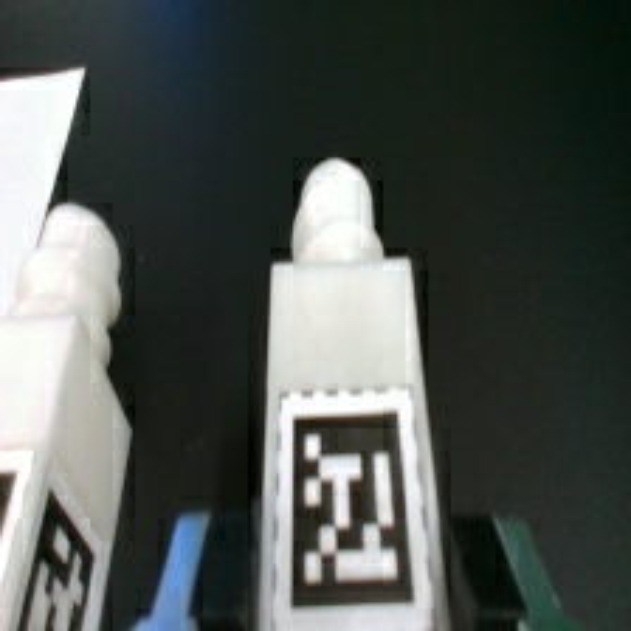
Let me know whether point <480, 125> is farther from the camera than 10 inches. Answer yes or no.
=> no
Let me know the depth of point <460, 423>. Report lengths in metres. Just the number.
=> 0.117
